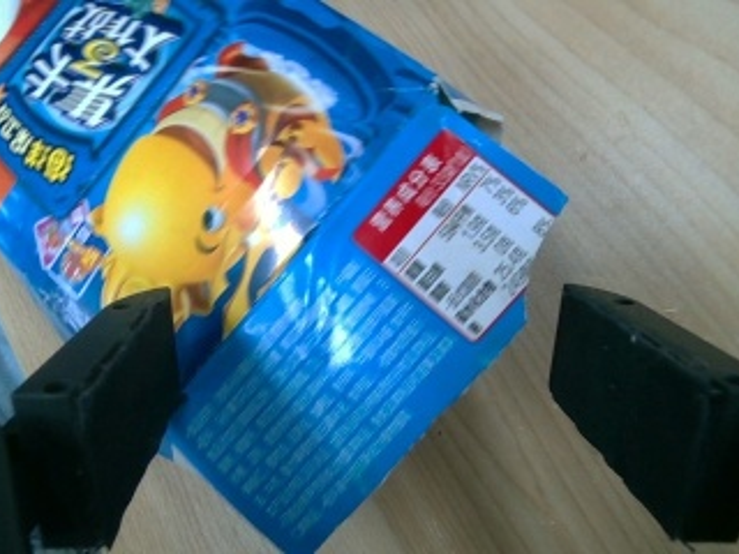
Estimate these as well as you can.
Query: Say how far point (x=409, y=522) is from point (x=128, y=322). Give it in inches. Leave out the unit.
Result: 4.0
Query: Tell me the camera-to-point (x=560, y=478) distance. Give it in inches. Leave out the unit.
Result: 5.4
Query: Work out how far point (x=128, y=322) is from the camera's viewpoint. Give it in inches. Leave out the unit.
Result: 2.8
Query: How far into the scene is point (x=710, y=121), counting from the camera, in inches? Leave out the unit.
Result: 5.8
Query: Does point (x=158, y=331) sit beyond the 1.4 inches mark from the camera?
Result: Yep
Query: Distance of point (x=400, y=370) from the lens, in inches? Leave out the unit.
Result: 3.6
